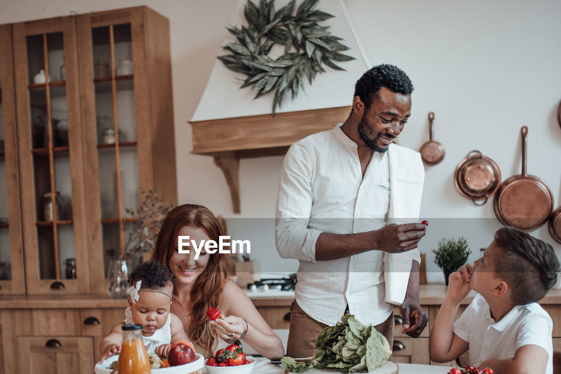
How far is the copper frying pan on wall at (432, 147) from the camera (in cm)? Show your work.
Endpoints: (429, 112), (443, 159)
Physical size: about 25.3 cm
Size in the image = sqrt((443 - 429)^2 + (159 - 112)^2) = 49 px
Focal length: about 560 px
Depth = focal length * physical size / size in the image = 560 * 25.3 / 49 = 289.1 cm
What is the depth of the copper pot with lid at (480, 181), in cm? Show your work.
Endpoints: (489, 157), (463, 196)
Physical size: about 23.6 cm
Size in the image = sqrt((489 - 463)^2 + (196 - 157)^2) = 47 px
Depth = focal length * physical size / size in the image = 560 * 23.6 / 47 = 281.2 cm
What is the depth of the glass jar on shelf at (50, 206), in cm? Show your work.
Endpoints: (49, 192), (50, 221)
Physical size: about 16.4 cm
Size in the image = sqrt((50 - 49)^2 + (221 - 192)^2) = 29 px
Depth = focal length * physical size / size in the image = 560 * 16.4 / 29 = 316.7 cm
